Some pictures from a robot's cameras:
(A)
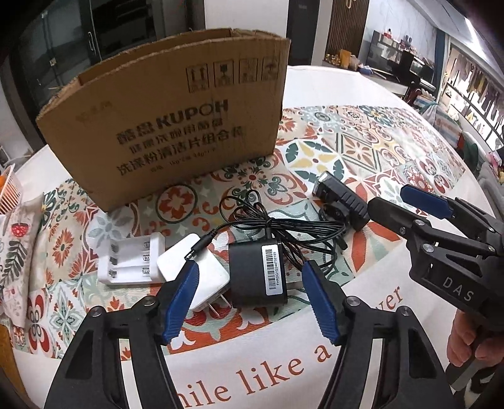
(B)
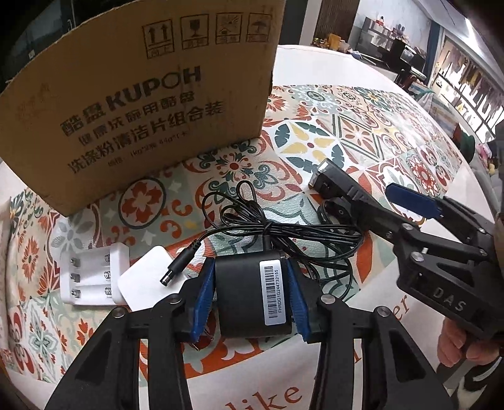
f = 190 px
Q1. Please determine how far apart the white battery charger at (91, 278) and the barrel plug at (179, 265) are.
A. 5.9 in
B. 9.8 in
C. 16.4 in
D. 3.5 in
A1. D

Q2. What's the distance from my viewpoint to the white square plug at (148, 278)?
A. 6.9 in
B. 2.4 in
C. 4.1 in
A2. C

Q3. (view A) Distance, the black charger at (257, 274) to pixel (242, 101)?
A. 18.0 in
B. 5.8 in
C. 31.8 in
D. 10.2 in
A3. B

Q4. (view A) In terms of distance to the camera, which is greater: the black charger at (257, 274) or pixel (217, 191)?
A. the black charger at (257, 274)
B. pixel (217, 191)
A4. B

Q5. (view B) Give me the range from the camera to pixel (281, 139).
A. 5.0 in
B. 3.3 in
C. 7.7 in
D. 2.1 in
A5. C

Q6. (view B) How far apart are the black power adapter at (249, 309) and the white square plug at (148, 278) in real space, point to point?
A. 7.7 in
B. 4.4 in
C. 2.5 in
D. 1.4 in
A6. C

